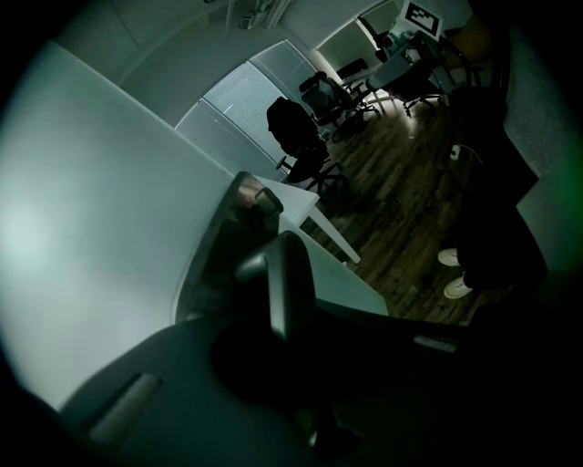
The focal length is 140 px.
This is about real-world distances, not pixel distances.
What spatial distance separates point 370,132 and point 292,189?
1995mm

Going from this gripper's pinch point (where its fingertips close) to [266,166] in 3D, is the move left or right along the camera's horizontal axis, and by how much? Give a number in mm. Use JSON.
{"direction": "left", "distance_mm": 512}

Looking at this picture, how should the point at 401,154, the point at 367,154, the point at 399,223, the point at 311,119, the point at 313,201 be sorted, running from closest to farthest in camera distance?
the point at 313,201 → the point at 399,223 → the point at 401,154 → the point at 311,119 → the point at 367,154

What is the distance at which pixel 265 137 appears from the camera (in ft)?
7.701

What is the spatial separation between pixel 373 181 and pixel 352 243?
2.376 ft

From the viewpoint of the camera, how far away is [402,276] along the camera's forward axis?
711mm

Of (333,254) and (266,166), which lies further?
(266,166)

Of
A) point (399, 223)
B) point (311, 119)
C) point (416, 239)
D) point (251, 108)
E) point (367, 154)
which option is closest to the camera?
point (416, 239)

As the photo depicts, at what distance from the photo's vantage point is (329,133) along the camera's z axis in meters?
2.308

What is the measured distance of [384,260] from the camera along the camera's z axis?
0.841 meters

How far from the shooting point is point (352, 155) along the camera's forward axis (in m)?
1.709

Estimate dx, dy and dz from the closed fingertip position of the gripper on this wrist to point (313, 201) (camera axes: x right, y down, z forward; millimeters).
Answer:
(82, -173, 433)

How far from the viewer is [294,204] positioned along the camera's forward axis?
611 mm

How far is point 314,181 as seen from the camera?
1.772 meters

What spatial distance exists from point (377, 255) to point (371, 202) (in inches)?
20.63

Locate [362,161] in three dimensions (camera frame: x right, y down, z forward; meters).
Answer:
(0.881, -0.859, 1.503)

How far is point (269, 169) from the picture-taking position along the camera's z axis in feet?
8.622

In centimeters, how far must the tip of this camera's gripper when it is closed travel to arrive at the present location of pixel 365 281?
96.1

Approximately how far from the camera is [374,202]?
1123 mm

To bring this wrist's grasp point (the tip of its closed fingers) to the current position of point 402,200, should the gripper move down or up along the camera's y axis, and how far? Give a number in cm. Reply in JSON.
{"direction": "up", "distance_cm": 30.4}

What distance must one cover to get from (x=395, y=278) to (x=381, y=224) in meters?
0.439

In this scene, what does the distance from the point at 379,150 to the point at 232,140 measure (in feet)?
7.747

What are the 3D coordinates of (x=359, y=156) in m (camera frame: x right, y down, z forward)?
(0.897, -0.983, 1.582)

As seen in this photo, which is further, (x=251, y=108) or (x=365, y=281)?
(x=251, y=108)

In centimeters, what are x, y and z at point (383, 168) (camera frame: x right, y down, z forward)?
(96.9, -66.1, 122.5)

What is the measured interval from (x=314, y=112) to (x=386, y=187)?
216.1 centimetres
